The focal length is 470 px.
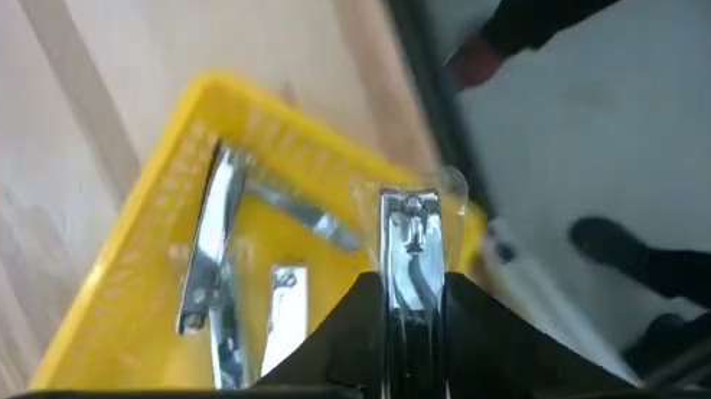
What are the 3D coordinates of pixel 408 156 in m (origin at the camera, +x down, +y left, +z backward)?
(-0.021, -0.026, -0.226)

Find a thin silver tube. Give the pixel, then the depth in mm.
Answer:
(408, 247), 90 mm

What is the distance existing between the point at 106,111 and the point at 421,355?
0.566 ft

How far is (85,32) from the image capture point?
0.636 ft

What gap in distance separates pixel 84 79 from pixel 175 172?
6.9 cm

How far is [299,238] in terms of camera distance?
8.35 inches

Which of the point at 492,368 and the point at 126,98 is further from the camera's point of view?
the point at 126,98

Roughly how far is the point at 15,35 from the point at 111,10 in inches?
1.44

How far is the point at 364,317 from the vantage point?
0.262 feet

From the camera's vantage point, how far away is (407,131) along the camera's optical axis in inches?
8.89

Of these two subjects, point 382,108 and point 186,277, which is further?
point 382,108

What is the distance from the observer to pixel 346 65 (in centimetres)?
21.8

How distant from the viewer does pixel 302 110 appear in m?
0.214

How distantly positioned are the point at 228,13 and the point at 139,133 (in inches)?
2.51

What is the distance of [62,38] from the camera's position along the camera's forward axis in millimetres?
192

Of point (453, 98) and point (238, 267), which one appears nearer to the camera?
point (238, 267)

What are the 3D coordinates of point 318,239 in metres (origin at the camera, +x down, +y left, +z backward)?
(0.019, 0.017, -0.214)

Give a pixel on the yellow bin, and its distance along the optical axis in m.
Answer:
(127, 239), 0.153 m

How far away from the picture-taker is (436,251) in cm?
9.1
